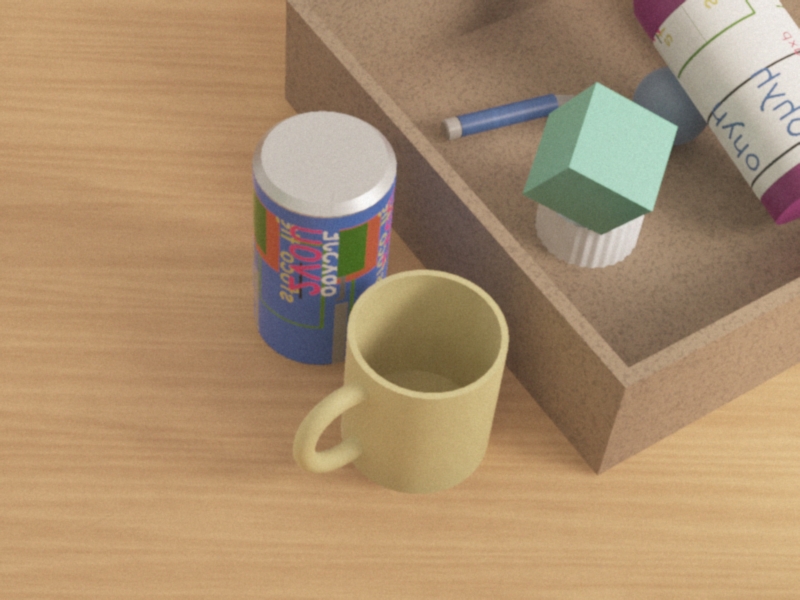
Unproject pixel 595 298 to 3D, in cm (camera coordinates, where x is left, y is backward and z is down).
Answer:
(-10.4, -80.2, -0.1)

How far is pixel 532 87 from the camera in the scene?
0.90m

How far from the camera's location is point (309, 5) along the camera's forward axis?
0.83 meters

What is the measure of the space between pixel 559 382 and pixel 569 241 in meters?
0.10

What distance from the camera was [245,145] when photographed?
85.8 centimetres

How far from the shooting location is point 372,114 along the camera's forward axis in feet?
2.59

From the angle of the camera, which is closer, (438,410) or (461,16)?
(438,410)

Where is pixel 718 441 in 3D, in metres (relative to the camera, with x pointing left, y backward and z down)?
(-0.159, -0.754, 0.071)

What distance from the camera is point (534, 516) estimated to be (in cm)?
72.0

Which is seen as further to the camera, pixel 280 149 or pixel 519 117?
pixel 519 117

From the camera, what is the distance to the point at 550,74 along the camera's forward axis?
90.8 cm

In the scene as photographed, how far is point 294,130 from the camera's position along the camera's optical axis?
0.70m

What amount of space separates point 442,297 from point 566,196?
0.10 m

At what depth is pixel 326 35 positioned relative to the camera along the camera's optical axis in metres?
0.81

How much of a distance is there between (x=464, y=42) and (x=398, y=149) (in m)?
0.17

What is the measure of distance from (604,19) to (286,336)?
13.00 inches

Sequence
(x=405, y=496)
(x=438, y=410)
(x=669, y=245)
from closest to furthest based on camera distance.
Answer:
(x=438, y=410) < (x=405, y=496) < (x=669, y=245)
